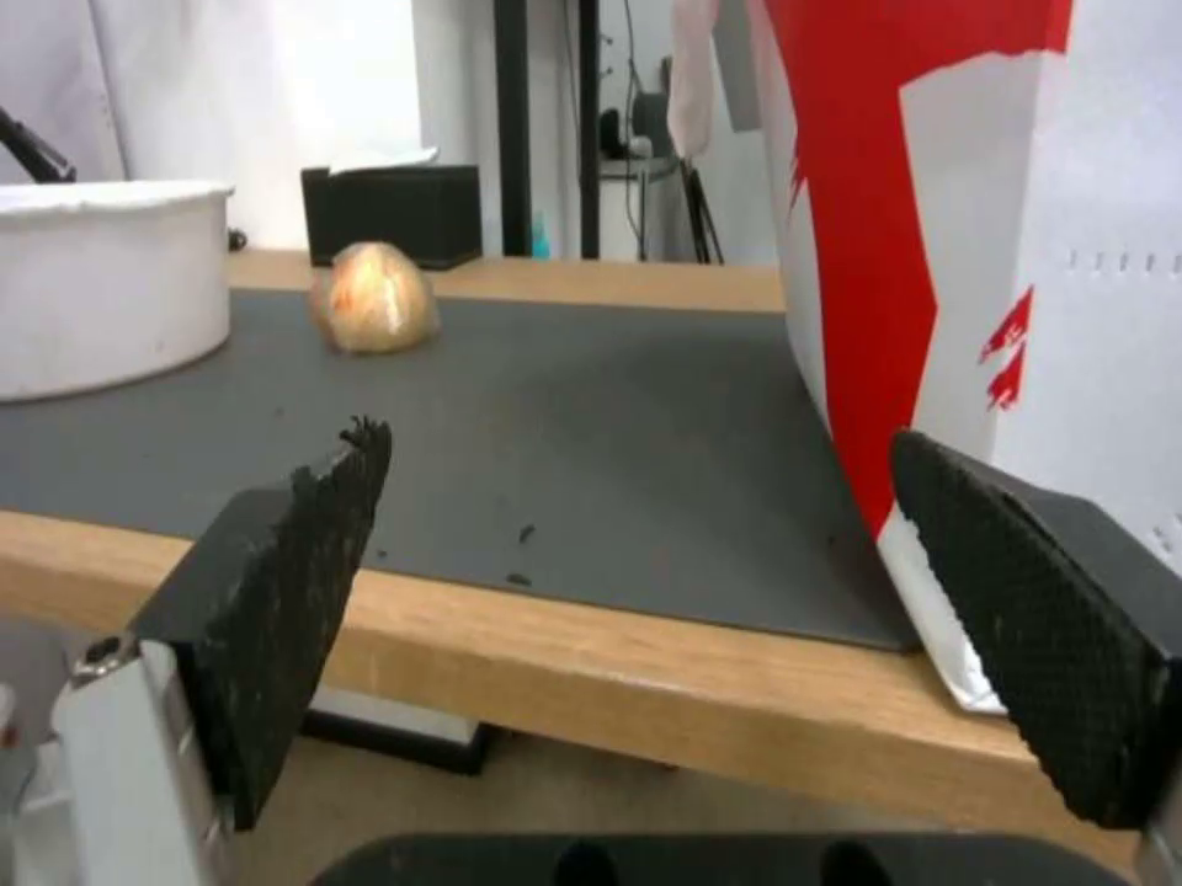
- Width across the knotted bag at x=373, y=297, please.
A: 5 centimetres B: 3 centimetres C: 9 centimetres
- C
- Of the knotted bag at x=373, y=297 and the mat at x=591, y=419, which lies nearer to the camera?
A: the knotted bag B: the mat
- B
- How far away from the viewer does the bowl at x=111, y=283 sit?
A: 38 centimetres B: 20 centimetres C: 6 centimetres D: 11 centimetres
- A
- Estimate how far from the lens the takeout bag at x=985, y=246 is.
A: 34 centimetres B: 156 centimetres C: 73 centimetres D: 16 centimetres
- D
